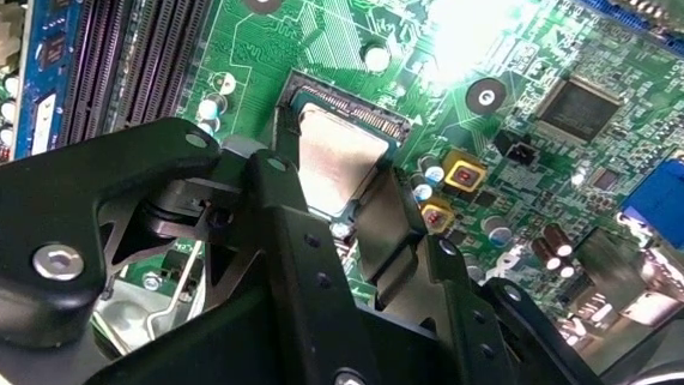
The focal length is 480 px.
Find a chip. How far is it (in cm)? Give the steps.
Position in the image: (576, 112)
Endpoints: (565, 135), (591, 87)
Span in the image = sqrt((591 - 565)^2 + (135 - 87)^2) = 55 px
Real span ≈ 1.6 cm
Depth = focal length * real span / span in the image = 480 * 1.6 / 55 = 14.0 cm
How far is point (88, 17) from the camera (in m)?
0.132
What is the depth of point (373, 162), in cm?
15.6
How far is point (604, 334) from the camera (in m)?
0.189
